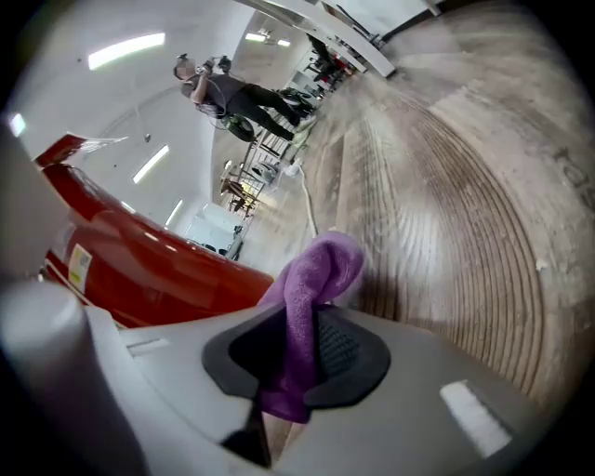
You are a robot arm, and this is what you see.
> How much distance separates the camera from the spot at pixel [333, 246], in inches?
4.2 inches.
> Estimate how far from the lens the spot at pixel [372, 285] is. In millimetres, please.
115 millimetres.
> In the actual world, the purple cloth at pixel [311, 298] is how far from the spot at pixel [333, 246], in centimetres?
4.2 centimetres.
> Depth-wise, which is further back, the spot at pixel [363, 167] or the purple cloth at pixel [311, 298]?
The spot at pixel [363, 167].
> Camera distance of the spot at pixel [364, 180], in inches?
7.7 inches.
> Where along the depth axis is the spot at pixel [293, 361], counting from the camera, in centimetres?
8.0 centimetres.
